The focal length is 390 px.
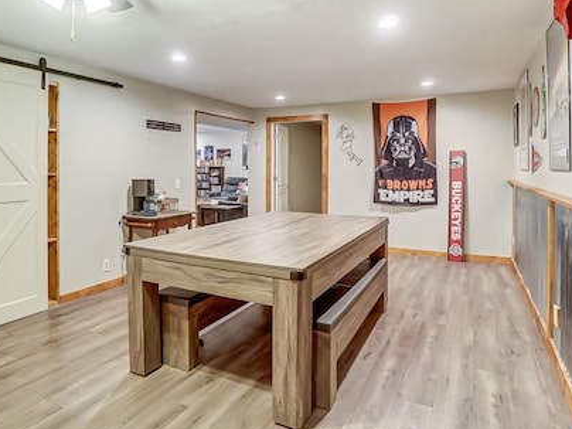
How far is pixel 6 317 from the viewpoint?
3159 mm

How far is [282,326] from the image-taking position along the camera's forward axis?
1949 millimetres

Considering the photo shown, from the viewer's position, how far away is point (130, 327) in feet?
7.92

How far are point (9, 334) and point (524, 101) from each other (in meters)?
5.18

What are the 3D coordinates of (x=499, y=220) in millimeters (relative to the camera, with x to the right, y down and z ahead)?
(2769, 49, 5465)

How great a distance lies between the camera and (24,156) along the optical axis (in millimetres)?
3185

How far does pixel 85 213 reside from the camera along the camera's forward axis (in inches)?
149

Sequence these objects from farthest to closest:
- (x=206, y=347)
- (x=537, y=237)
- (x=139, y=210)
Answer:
(x=139, y=210) > (x=537, y=237) > (x=206, y=347)

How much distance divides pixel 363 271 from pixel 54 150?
3.01 m

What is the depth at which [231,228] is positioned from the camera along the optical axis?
303 centimetres

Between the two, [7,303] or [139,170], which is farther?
[139,170]

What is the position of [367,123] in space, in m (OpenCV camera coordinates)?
(1.20, -1.38, 5.95)

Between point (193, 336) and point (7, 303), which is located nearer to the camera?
point (193, 336)

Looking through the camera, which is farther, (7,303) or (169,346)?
(7,303)

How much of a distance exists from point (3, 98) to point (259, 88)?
2.80m

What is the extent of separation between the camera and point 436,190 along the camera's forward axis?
571 cm

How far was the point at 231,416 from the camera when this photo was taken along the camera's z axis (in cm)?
207

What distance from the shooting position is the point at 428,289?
4295 mm

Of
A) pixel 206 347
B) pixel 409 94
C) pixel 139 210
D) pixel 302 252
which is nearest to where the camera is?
pixel 302 252

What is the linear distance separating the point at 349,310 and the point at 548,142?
2.00 m

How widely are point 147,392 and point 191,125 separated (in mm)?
3698

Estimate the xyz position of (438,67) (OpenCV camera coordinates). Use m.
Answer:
(1.51, -1.49, 3.98)

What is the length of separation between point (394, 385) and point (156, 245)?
1.61 meters
